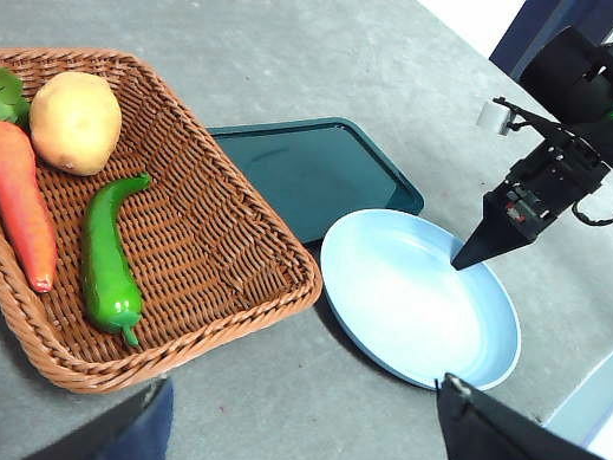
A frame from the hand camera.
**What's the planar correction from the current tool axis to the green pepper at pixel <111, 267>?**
left by 12.6 centimeters; down by 3.9 centimeters

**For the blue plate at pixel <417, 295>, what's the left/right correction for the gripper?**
right by 10.5 centimeters

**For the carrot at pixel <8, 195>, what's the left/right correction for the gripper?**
left by 19.3 centimeters

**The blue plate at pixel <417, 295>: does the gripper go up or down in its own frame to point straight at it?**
down

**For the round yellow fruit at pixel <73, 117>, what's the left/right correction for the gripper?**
left by 16.7 centimeters

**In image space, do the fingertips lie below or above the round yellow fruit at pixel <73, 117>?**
below

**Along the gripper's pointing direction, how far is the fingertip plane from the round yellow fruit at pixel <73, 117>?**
about 28.7 centimeters

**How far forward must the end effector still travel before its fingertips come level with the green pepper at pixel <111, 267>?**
about 21.2 centimeters

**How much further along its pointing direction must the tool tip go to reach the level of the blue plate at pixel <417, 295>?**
about 36.1 centimeters

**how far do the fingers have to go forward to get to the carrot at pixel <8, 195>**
about 23.2 centimeters

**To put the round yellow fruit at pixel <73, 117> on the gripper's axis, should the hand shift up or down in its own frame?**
up

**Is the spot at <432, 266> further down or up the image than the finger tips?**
up

